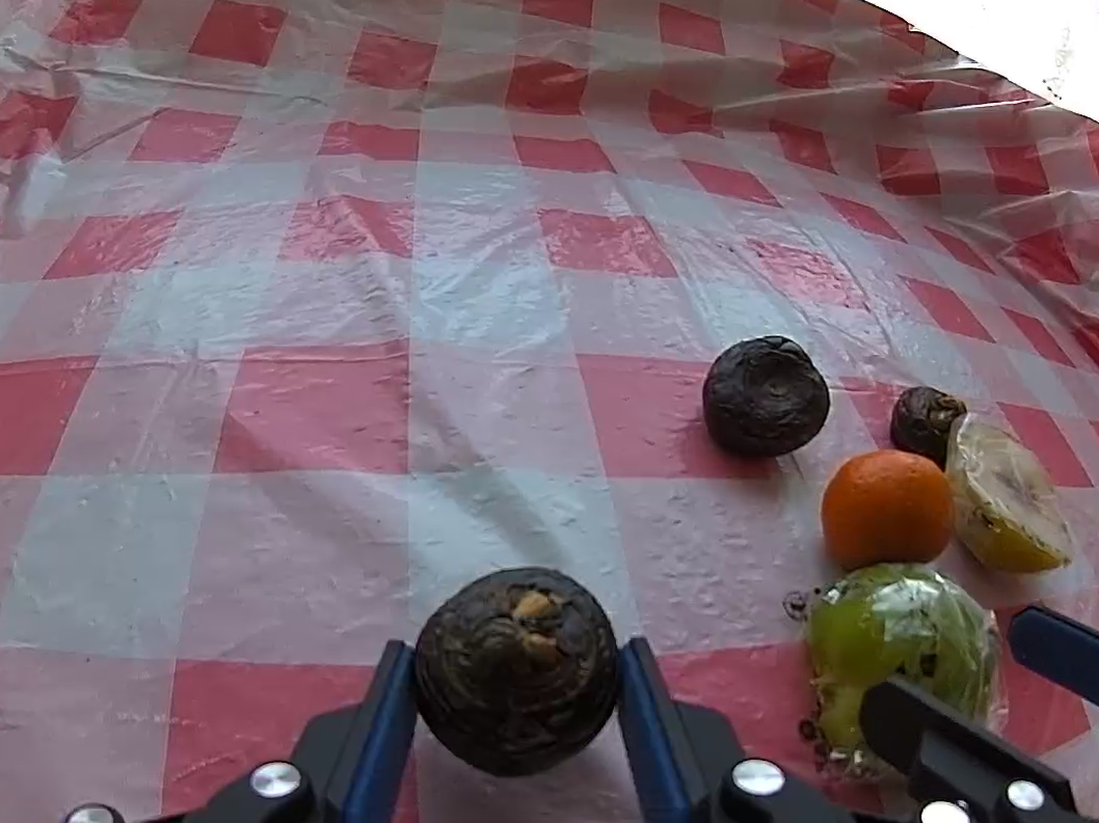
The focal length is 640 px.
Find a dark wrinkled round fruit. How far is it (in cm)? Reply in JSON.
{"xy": [513, 663], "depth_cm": 10.5}
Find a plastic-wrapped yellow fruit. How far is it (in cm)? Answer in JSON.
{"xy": [1010, 523], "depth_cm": 15.6}
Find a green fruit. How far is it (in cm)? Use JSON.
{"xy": [883, 622], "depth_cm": 12.8}
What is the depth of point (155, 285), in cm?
21.2
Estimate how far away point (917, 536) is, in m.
0.150
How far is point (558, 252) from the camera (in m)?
0.256
